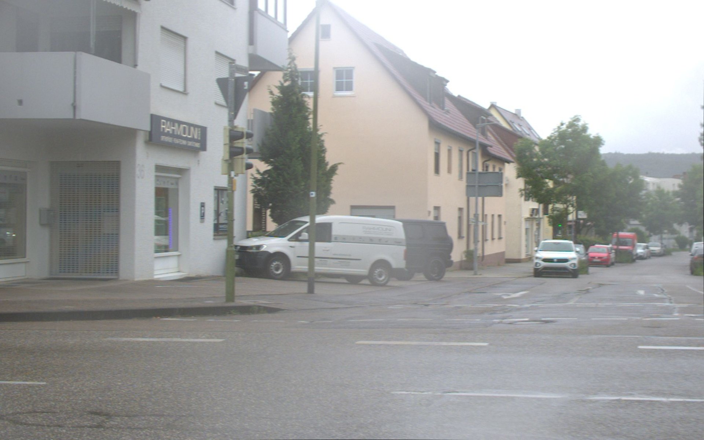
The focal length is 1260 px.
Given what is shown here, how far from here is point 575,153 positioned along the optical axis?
63.3 m

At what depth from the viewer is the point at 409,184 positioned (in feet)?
171

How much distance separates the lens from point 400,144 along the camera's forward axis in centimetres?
5219

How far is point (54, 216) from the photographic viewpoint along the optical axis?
87.6 ft

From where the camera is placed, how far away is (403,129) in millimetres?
52137

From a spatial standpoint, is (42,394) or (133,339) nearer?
(42,394)

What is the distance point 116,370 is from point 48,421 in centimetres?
255

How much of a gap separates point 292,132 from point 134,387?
2560 cm

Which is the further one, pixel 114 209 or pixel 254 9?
pixel 254 9

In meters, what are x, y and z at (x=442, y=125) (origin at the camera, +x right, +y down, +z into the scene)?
(3.86, -3.72, 52.30)

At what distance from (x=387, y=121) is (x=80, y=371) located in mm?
41277

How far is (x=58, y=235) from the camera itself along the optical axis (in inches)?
1064

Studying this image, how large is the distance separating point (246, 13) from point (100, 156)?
8712 mm

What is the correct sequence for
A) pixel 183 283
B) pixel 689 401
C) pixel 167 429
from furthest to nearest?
pixel 183 283, pixel 689 401, pixel 167 429

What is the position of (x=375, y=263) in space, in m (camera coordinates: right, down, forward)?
(0.68, 1.26, 33.52)

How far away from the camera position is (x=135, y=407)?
9.53m

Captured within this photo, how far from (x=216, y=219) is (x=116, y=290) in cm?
850

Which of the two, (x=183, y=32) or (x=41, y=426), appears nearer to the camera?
(x=41, y=426)

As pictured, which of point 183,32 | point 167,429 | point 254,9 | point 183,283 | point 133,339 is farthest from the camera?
point 254,9

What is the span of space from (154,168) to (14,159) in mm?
3105

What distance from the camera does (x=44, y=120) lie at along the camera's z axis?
24.5 metres

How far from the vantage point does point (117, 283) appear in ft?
82.7

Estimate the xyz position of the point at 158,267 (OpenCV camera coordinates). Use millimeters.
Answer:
(-4171, 1115, 27419)
